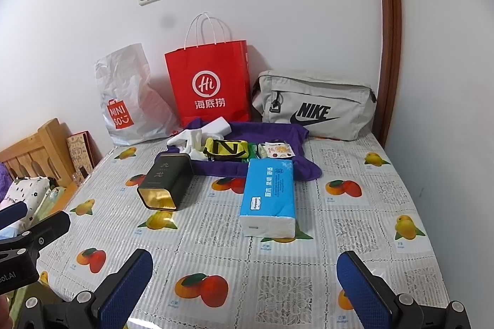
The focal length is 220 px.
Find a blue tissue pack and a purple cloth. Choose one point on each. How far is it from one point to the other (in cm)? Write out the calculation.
Blue tissue pack: at (269, 204), depth ≈ 34.0 cm
Purple cloth: at (257, 132), depth ≈ 61.9 cm
Offset in the image plane ≈ 18.8 cm
Depth offset = 61.9 - 34.0 = 27.9 cm
Total distance = √(offset in the image plane² + depth offset²) = √(18.8² + 27.9²) = 33.6 cm
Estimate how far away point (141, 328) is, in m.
0.248
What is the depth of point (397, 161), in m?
0.641
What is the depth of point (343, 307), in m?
0.252
